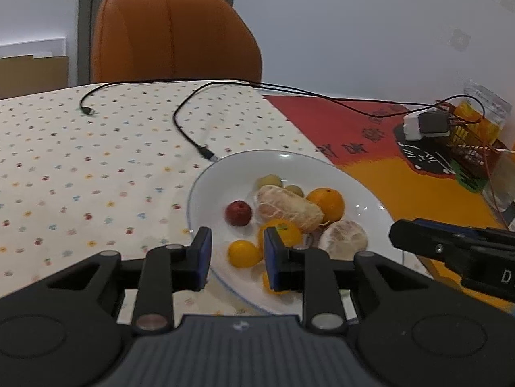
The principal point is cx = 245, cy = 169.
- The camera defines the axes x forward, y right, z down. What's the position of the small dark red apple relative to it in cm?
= (27.6, -0.2, 4.6)
